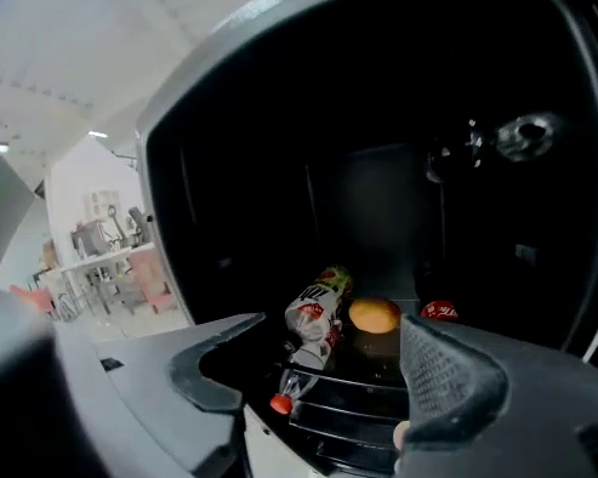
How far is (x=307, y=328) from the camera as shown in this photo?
295 millimetres

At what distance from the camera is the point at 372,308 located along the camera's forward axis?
296 mm

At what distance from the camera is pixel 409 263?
1.167 ft

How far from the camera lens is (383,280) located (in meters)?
0.40

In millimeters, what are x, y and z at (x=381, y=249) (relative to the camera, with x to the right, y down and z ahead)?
(181, 25, 380)

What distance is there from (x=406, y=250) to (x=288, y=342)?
297 mm

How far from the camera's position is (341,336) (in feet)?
1.12

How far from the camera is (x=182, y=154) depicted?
0.18m

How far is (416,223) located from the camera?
0.33 metres

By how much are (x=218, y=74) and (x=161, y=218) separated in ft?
0.48

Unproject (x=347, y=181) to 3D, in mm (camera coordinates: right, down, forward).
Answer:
(102, -124, 372)

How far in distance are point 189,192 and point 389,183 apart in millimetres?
339

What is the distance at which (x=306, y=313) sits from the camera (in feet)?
0.98

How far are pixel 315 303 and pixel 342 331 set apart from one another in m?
0.10

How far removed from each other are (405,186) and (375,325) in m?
0.27

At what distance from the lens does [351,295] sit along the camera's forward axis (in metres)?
0.45

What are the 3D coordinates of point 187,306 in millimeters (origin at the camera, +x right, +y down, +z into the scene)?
(-129, 77, 196)
